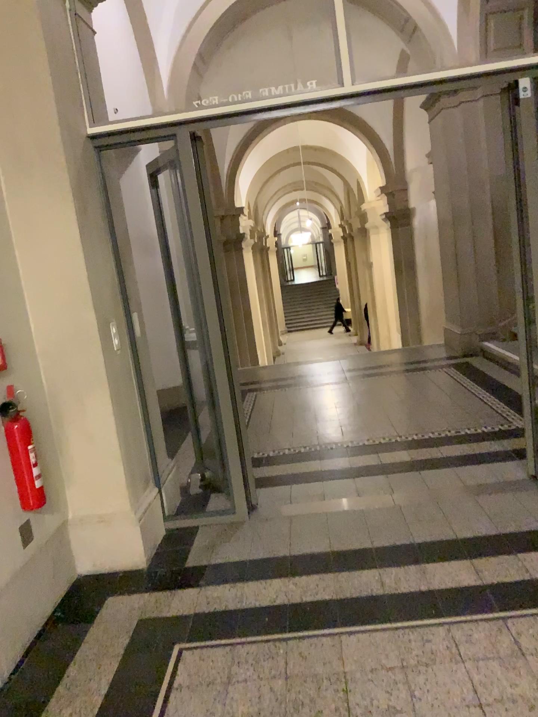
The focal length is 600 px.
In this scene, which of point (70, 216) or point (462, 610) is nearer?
point (462, 610)

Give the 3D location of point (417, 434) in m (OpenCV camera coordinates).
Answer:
(1.13, 0.63, 4.51)

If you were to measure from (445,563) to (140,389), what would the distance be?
177 cm

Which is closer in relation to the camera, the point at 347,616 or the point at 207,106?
the point at 347,616

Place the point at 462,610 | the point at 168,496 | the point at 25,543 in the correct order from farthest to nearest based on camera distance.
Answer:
the point at 168,496, the point at 25,543, the point at 462,610

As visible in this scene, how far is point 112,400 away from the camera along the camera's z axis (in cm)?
292

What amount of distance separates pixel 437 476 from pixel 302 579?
1357mm

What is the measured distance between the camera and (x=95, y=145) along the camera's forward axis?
9.84 ft

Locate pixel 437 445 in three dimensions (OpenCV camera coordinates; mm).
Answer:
(1200, 671, 4219)

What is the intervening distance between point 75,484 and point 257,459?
168 cm

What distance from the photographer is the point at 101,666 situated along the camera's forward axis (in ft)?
7.38

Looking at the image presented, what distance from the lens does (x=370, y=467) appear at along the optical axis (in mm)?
3951

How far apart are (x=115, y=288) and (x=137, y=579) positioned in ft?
4.75

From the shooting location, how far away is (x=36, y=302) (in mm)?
2812

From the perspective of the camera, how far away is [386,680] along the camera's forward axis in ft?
6.49

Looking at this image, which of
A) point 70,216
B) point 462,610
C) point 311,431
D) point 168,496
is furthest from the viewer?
point 311,431

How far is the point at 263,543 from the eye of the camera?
3055 millimetres

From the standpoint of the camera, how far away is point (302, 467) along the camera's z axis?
4.09 m

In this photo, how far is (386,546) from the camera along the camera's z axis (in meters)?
2.85

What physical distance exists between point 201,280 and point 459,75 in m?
1.66

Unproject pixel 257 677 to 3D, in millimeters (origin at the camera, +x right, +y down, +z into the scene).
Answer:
(-35, 1145, 2084)

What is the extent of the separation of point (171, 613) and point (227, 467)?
101 centimetres

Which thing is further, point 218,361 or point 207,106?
point 218,361
